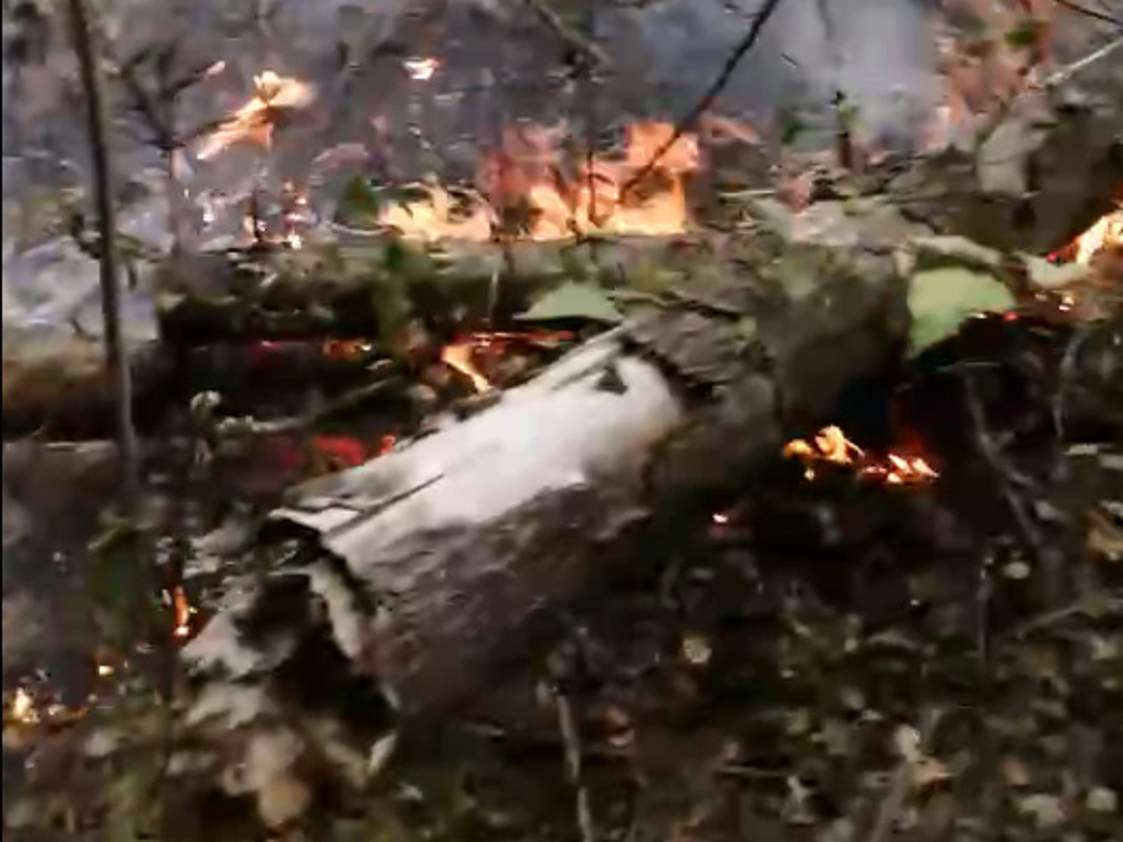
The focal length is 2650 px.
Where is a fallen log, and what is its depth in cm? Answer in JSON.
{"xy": [524, 512], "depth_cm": 320.0}
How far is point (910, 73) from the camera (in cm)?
340.7
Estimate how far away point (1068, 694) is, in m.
3.310
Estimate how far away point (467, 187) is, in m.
3.334
